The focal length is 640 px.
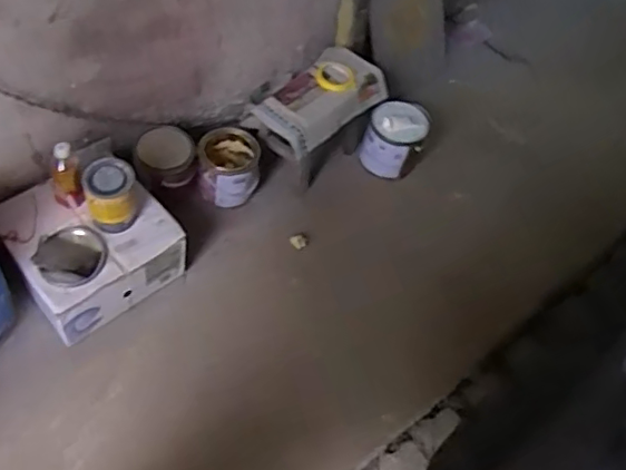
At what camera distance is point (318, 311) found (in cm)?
160.2

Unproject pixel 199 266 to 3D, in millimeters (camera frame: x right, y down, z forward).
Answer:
(-285, 80, 1583)

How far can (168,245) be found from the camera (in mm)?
1399

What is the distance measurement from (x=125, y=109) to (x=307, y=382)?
78.1 centimetres

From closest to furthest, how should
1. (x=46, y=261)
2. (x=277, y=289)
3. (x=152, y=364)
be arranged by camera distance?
(x=46, y=261), (x=152, y=364), (x=277, y=289)

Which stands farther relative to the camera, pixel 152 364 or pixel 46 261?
pixel 152 364

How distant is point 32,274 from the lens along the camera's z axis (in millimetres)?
1284

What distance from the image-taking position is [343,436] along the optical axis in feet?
4.69

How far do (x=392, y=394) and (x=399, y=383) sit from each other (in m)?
0.03

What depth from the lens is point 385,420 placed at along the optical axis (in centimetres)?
147.0

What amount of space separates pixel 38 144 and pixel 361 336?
0.90 metres

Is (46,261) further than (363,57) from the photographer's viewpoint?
No

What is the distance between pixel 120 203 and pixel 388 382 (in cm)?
74.5

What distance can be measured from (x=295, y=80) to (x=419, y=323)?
693 millimetres

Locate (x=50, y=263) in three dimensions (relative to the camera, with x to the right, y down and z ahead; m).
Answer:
(-0.561, 0.062, 1.308)

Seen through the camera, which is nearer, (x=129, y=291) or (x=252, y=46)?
(x=129, y=291)

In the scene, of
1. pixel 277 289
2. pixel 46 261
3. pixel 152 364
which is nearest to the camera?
pixel 46 261

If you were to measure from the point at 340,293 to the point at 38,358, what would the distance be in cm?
74.1

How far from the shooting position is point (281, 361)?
60.00 inches

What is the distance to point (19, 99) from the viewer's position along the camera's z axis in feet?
4.02

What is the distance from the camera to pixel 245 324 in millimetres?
1559

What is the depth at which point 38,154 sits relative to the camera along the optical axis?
4.538ft

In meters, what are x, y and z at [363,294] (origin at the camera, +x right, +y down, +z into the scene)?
(0.128, 0.154, 1.693)
